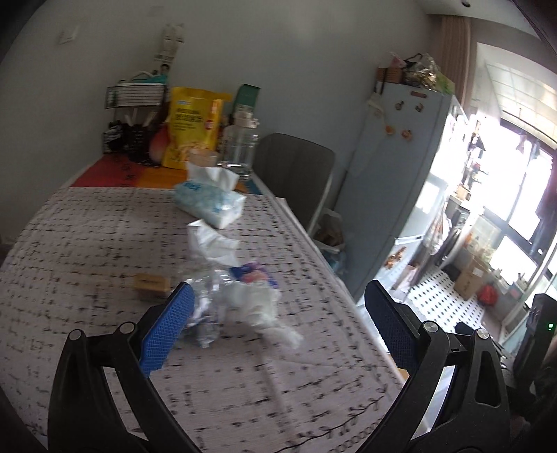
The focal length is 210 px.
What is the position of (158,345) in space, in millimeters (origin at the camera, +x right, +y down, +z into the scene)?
(-49, 50, 68)

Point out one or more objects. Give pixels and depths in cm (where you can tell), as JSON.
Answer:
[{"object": "white tissue", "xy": [209, 240], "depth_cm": 37.6}, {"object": "tissue pack", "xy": [209, 202], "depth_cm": 41.9}, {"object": "water jug", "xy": [240, 146]}, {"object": "yellow snack bag", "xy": [191, 129], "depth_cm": 61.7}, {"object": "blue-pink wrapper", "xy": [252, 274], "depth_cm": 31.5}, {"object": "patterned tablecloth", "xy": [87, 244]}]

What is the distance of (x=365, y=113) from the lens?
44.56 inches

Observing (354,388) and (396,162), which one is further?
(396,162)

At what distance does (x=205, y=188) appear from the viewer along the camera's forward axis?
1.411ft

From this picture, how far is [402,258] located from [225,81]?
143.0 centimetres

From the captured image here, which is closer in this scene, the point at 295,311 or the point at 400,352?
the point at 400,352

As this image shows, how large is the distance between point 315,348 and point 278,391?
83 millimetres

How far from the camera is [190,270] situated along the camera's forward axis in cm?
29.1

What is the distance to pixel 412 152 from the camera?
91.2 cm

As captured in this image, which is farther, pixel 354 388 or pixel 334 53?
pixel 334 53

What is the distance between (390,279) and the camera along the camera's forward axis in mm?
1334

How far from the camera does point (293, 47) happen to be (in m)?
0.798

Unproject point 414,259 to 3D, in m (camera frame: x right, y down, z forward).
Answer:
(1.149, 0.300, 1.531)

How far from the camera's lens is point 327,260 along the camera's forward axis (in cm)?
118.1

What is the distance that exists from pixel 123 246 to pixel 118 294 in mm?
108

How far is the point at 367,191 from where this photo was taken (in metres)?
1.191

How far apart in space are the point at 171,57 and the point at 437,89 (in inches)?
51.95
